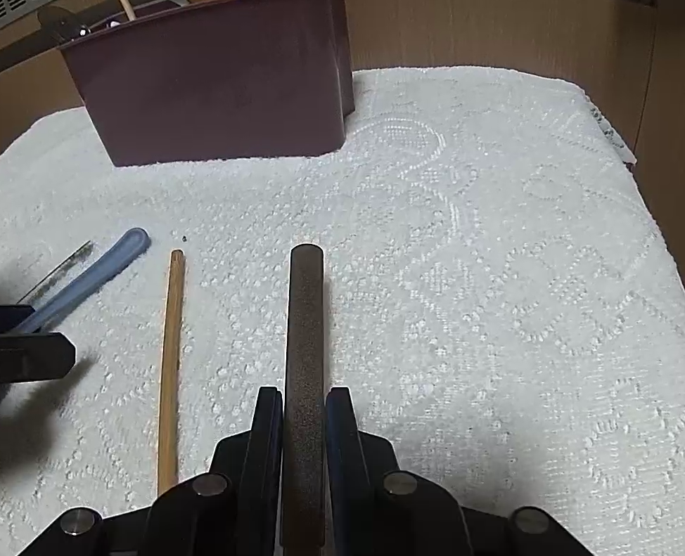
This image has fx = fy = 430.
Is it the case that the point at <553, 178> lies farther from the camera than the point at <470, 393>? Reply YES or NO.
YES.
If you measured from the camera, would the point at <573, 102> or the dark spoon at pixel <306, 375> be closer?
The dark spoon at pixel <306, 375>.
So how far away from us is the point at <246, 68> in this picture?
8.6 in.
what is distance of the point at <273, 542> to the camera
2.7 in.
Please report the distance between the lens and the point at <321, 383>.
4.9 in.
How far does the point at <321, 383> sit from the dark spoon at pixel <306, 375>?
0.2 in.
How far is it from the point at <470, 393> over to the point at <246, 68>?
7.9 in.
